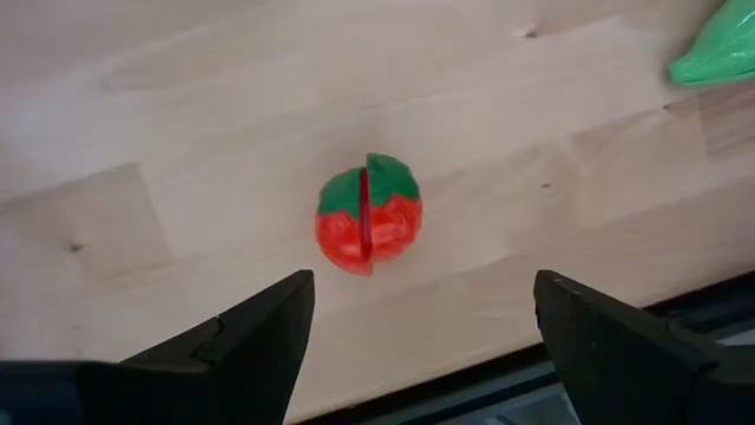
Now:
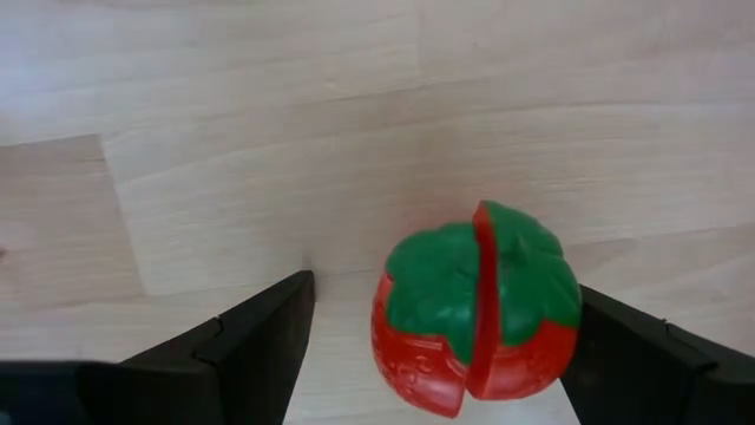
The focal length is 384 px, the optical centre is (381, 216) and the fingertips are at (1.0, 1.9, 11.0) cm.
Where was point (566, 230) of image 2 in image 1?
[422, 168]
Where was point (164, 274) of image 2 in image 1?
[185, 241]
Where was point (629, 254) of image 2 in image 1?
[464, 177]
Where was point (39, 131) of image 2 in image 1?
[97, 167]
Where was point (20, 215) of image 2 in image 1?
[88, 220]
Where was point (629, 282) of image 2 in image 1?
[468, 195]
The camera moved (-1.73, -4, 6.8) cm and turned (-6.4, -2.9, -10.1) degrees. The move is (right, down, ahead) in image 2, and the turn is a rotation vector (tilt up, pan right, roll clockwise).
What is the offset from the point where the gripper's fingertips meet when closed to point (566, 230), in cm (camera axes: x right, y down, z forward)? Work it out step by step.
Same point in image 1: (422, 168)
Lens distortion: small
With the camera's turn undone = (422, 168) rotated by (6.4, 2.9, 10.1) degrees = (455, 133)
Shift in x = 455 - 566 = -111 px
Pixels from centre = 455 - 381 = 74 px
Depth = (focal length · move right - pixels from centre · move ahead) / shift = (384 · (-1.73) - 74 · 6.8) / (-111) = (-664.32 - 503.2) / (-111) = -1167.52 / (-111) = 10.5 cm
Right of the camera = (x - centre x) · depth / focal length = (566 - 381) · 10.5 / 384 = 5.1 cm
Down from the camera = (y - centre y) · depth / focal length = (230 - 216) · 10.5 / 384 = 0.4 cm
From the fingertips = (right, down, depth) - fingertips = (5.1, 0.4, 10.5) - (1.0, 1.9, 11.0) = (4.1, -1.5, -0.5) cm
Would closing now pinch that exact spot? maybe
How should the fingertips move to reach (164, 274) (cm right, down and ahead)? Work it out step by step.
Same point in image 1: (185, 241)
Lens distortion: small
With the camera's turn undone = (185, 241) rotated by (6.4, 2.9, 10.1) degrees = (211, 166)
Shift in y = 166 - 274 = -108 px
Pixels from centre = 166 - 216 = -50 px
Depth = (focal length · move down - pixels from centre · move ahead) / shift = (384 · (-4) - (-50) · 6.8) / (-108) = (-1536 - (-340)) / (-108) = -1196 / (-108) = 11.1 cm
Right of the camera = (x - centre x) · depth / focal length = (164 - 381) · 11.1 / 384 = -6.3 cm
Down from the camera = (y - centre y) · depth / focal length = (274 - 216) · 11.1 / 384 = 1.7 cm
From the fingertips = (right, down, depth) - fingertips = (-6.3, 1.7, 11.1) - (1.0, 1.9, 11.0) = (-7.3, -0.2, 0.1) cm
Would closing now pinch that exact spot? no
